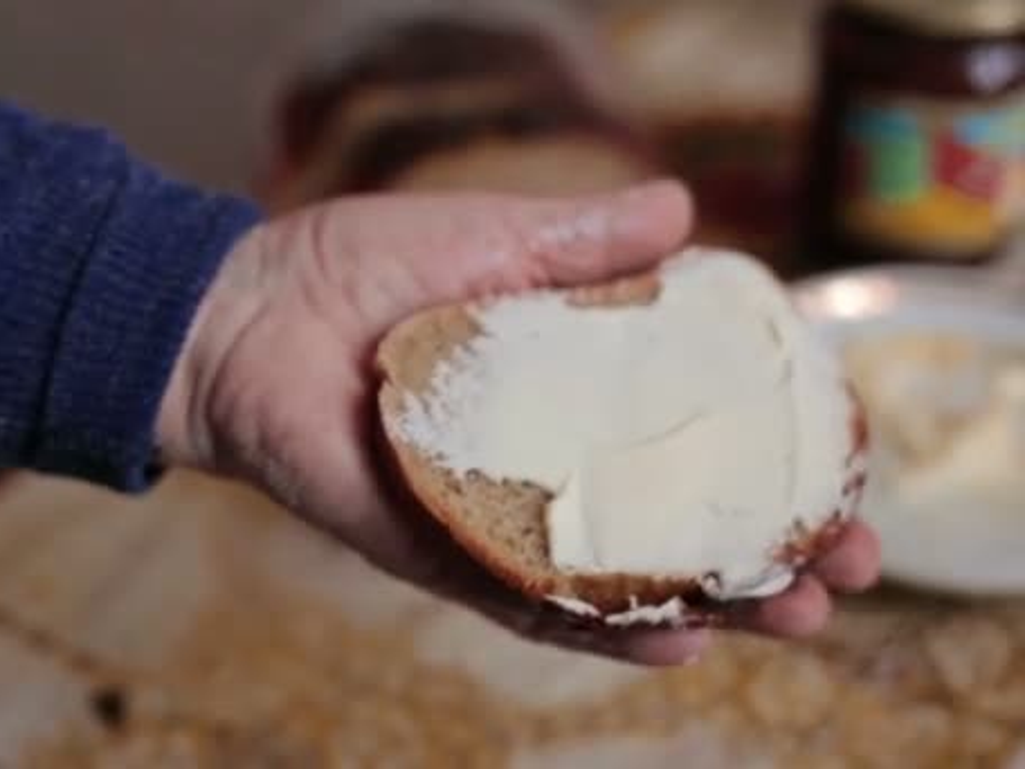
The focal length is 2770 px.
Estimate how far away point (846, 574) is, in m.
0.621
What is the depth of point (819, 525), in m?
0.605
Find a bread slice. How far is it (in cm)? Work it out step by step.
Pixel: (527, 502)
Endpoints: (383, 417), (859, 480)
Apparent size = sqrt((859 - 383)^2 + (480 - 417)^2) = 480 px
Real size: about 10.5 cm
Depth = focal length * real size / apparent size = 2770 * 10.5 / 480 = 60.6 cm
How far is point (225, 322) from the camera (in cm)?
65.2
